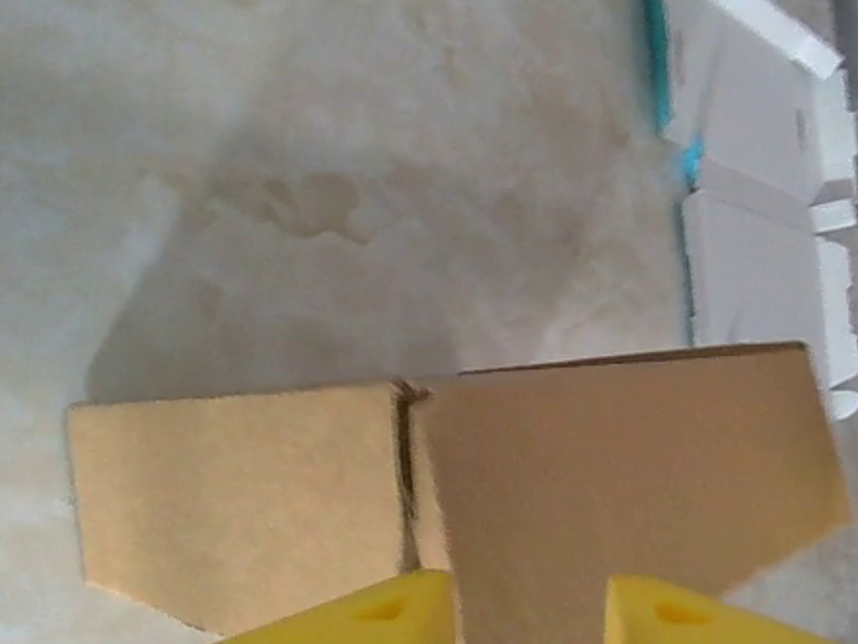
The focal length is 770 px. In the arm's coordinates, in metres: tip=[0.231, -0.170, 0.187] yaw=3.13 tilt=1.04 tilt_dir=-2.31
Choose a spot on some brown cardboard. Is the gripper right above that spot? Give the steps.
Brown cardboard: at (236, 510)
Spot straight below the gripper: (50, 556)
Gap right in the picture ≈ 0.004 m
Gap up in the picture ≈ 0.012 m
Picture right, in the arm's axes = (cos(yaw), sin(yaw)) = (cos(3.13), sin(3.13)) = (-1.000, 0.012)
Picture up, in the arm's axes = (-sin(yaw), cos(yaw)) = (-0.012, -1.000)
Move = gap right × picture right + gap up × picture up = 0.004 × (-1.000, 0.012) + 0.012 × (-0.012, -1.000) = (-0.004, -0.012) m
Target = tip + move = (0.231, -0.170) + (-0.004, -0.012) = (0.227, -0.182) m
Distance to move = √((-0.004)² + (-0.012)²) = 0.013 m
Lined up (within 0.02 m)? 0.013 < 0.02, so yes
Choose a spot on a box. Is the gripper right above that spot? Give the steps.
Box: at (681, 465)
Spot straight below the gripper: (50, 556)
Gap right in the picture ≈ 0.074 m
Gap up in the picture ≈ 0.023 m
Picture right, in the arm's axes = (cos(yaw), sin(yaw)) = (cos(3.13), sin(3.13)) = (-1.000, 0.012)
Picture up, in the arm's axes = (-sin(yaw), cos(yaw)) = (-0.012, -1.000)
Move = gap right × picture right + gap up × picture up = 0.074 × (-1.000, 0.012) + 0.023 × (-0.012, -1.000) = (-0.074, -0.022) m
Target = tip + move = (0.231, -0.170) + (-0.074, -0.022) = (0.157, -0.192) m
Distance to move = √((-0.074)² + (-0.022)²) = 0.077 m
Lined up (within 0.02 m)? 0.077 ≥ 0.02, so no
